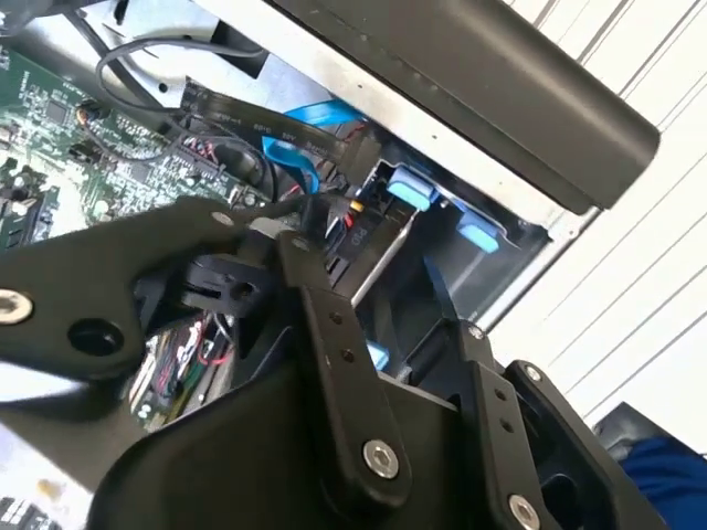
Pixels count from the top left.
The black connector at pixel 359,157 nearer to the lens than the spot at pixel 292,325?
No.
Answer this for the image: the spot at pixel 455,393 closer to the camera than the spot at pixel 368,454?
No.
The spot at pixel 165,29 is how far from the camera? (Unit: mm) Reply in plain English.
Relative to the camera, the spot at pixel 165,29 sits at a depth of 189 millimeters.
